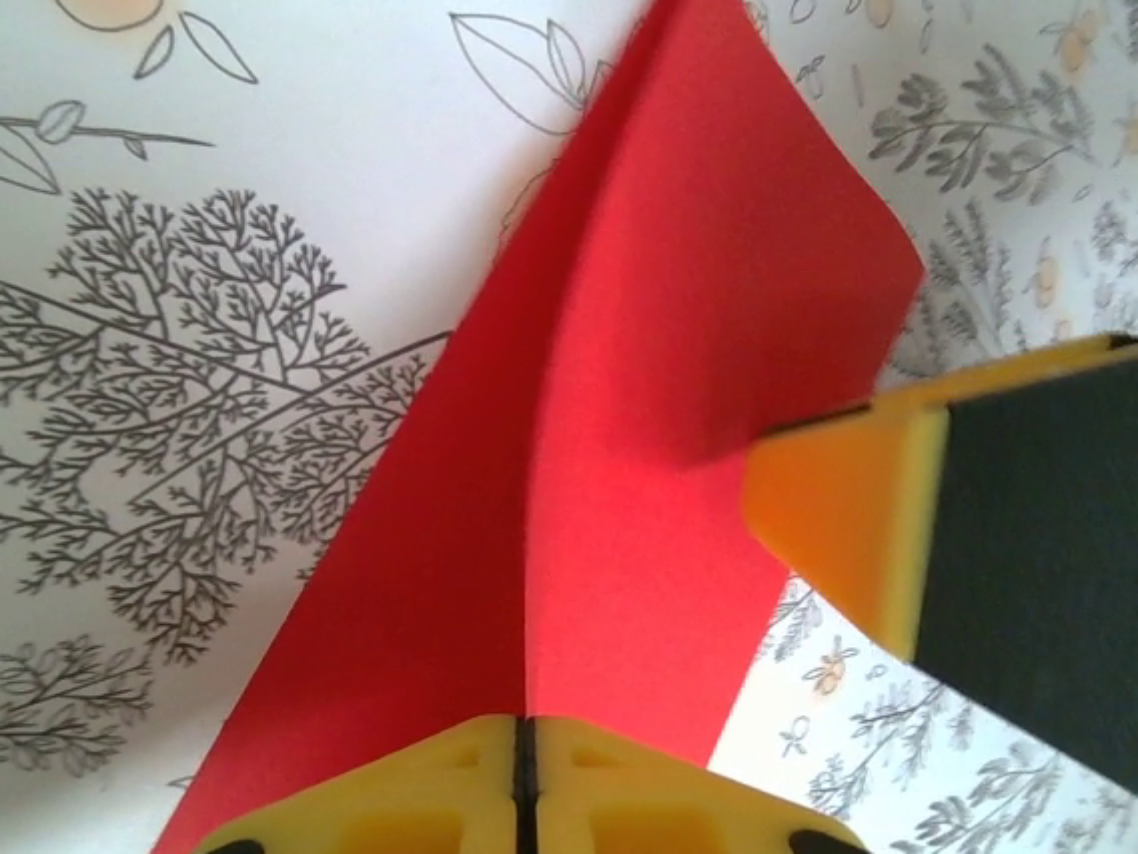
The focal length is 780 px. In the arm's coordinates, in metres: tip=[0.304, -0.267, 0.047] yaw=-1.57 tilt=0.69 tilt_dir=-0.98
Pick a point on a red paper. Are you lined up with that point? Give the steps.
Red paper: at (702, 283)
Where the gripper would land if it went straight down: (414, 677)
Offset right in the picture ≈ 0.058 m
Offset up in the picture ≈ 0.063 m
Picture right, in the arm's axes = (cos(yaw), sin(yaw)) = (cos(-1.57), sin(-1.57)) = (0.001, -1.000)
Picture up, in the arm's axes = (-sin(yaw), cos(yaw)) = (1.000, 0.001)
Move = offset right × picture right + offset up × picture up = 0.058 × (0.001, -1.000) + 0.063 × (1.000, 0.001) = (0.063, -0.058) m
Target = tip + move = (0.304, -0.267) + (0.063, -0.058) = (0.367, -0.325) m
Length of the move = √(0.063² + (-0.058)²) = 0.086 m
Lined up (within 0.02 m)? 0.086 ≥ 0.02, so no
